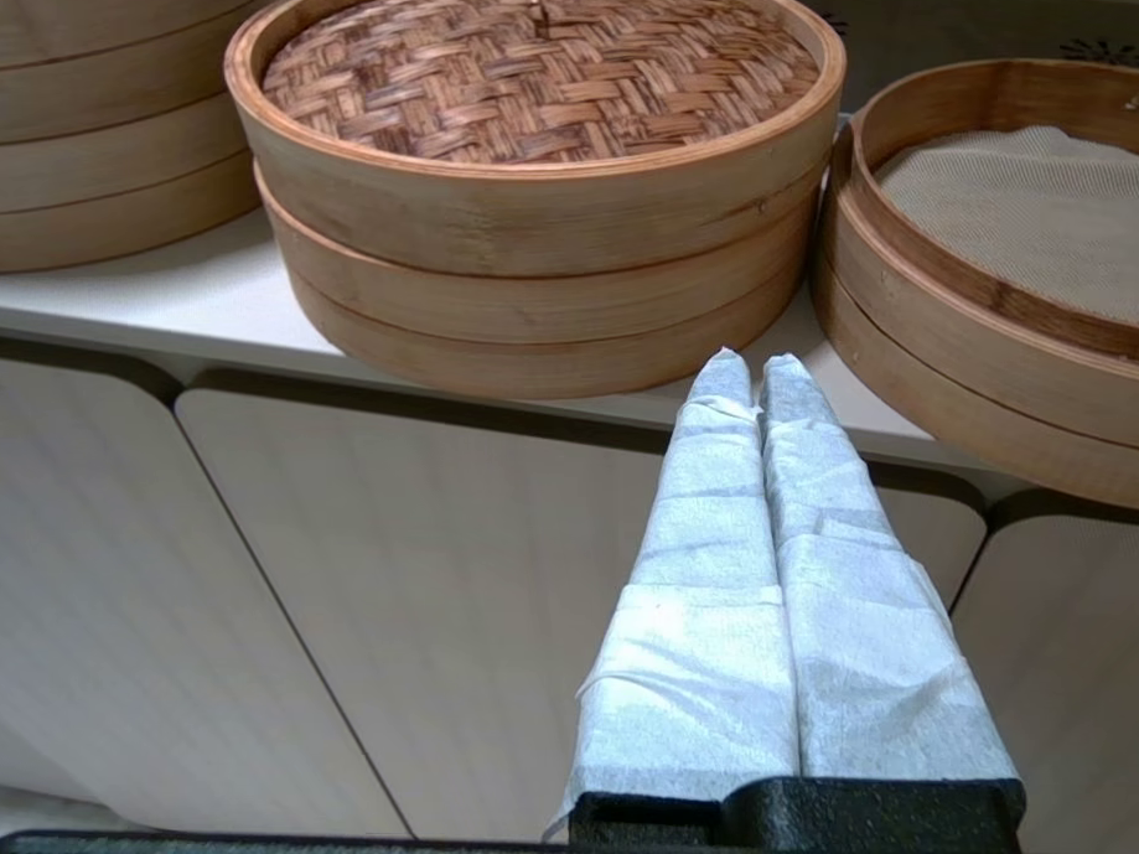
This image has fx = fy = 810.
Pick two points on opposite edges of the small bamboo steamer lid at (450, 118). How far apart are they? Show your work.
Actual size ≈ 23.1 cm
Endpoints: (243, 118), (834, 118)
Size in the image = 834 − 243 = 591 px
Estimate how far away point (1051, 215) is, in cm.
40.4
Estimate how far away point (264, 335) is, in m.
0.382
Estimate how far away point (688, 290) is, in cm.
33.0
